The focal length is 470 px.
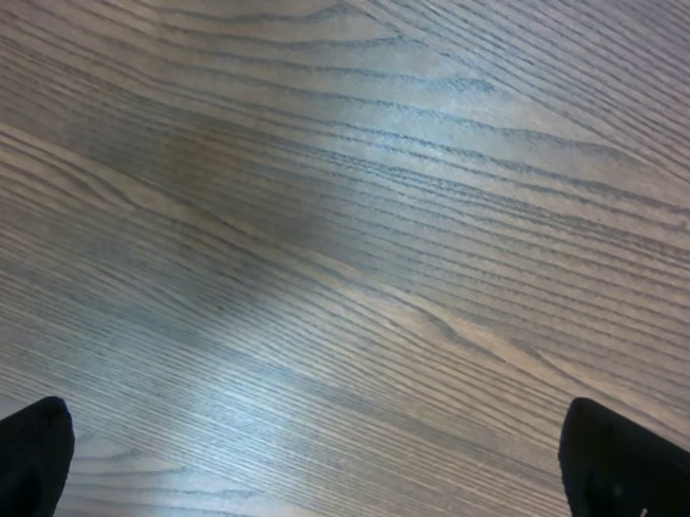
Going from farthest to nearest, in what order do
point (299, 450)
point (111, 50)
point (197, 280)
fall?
1. point (299, 450)
2. point (197, 280)
3. point (111, 50)

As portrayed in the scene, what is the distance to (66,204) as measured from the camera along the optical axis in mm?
238

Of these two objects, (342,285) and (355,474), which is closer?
(342,285)

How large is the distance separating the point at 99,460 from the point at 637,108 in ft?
1.23

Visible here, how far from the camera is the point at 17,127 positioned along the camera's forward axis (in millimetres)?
225

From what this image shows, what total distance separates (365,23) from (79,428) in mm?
286

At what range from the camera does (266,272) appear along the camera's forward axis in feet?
0.86

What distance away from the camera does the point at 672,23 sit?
0.819 feet

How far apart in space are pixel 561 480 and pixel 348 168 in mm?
188

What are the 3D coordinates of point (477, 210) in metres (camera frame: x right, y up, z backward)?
(0.073, 0.027, -0.266)

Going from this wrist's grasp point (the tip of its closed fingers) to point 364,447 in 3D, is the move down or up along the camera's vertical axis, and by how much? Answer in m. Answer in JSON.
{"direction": "down", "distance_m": 0.088}

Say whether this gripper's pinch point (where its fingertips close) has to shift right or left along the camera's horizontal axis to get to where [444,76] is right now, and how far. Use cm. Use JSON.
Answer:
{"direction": "right", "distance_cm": 5.9}

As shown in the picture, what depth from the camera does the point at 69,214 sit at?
0.788 feet

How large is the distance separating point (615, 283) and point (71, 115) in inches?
12.51

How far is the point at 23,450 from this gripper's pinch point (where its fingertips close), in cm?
5.0

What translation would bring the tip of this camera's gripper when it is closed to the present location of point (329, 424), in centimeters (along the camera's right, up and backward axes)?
(-0.1, -7.1, -19.9)

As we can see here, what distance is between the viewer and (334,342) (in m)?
0.28

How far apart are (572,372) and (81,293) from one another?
0.30m

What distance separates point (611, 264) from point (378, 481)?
0.20 metres

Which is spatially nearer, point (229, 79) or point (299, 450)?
point (229, 79)

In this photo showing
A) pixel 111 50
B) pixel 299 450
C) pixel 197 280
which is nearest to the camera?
pixel 111 50

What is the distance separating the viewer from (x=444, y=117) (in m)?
0.25

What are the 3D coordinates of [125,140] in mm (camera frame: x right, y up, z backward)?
(-114, 62, -234)

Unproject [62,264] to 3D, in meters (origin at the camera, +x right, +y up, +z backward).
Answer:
(-0.157, -0.004, -0.247)

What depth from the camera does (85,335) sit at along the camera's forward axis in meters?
0.26

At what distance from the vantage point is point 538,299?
0.28 m
